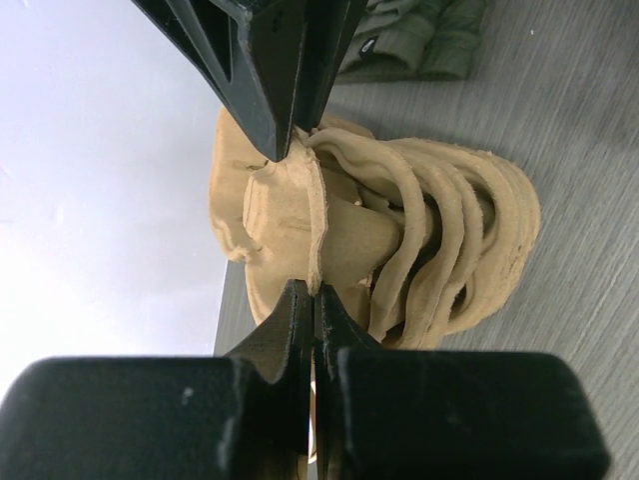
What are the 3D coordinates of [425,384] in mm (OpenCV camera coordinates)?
(9, 12, 33)

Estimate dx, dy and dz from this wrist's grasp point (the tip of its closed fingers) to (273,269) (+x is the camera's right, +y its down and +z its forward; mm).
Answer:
(-20, -5, 48)

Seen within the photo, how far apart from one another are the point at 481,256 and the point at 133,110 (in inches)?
12.80

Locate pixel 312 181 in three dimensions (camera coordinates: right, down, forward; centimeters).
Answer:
(-0.3, -2.2, 14.6)

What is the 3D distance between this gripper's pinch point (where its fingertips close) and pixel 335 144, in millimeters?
69

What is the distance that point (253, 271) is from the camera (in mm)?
204

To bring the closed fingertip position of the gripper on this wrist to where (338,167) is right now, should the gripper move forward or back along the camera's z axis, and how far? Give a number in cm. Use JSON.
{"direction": "forward", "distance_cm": 3.3}

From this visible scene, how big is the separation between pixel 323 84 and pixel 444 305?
113mm

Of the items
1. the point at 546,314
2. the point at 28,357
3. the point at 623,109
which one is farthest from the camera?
the point at 28,357

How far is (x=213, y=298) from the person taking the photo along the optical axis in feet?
1.740

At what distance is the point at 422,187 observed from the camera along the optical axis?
179mm

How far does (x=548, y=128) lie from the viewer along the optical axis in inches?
9.59

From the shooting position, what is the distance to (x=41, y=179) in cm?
32.9

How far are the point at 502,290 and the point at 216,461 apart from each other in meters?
0.211

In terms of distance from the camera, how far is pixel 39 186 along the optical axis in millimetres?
330

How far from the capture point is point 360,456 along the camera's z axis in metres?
0.030

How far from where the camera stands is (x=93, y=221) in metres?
0.374

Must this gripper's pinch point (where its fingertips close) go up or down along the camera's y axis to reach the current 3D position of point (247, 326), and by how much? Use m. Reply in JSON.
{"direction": "down", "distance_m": 0.090}

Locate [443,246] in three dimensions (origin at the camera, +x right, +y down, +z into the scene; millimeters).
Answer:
(55, 2, 175)

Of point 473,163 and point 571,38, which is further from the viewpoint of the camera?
point 571,38

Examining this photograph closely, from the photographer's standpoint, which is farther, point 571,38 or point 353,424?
point 571,38

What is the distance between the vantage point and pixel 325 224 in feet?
0.453

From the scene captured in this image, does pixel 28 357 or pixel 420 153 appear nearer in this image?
pixel 420 153

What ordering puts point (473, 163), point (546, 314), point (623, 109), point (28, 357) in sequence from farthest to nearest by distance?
1. point (28, 357)
2. point (546, 314)
3. point (623, 109)
4. point (473, 163)

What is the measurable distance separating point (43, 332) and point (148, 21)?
1.021ft

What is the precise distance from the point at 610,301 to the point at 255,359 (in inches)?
9.62

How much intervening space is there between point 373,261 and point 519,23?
20.0 cm
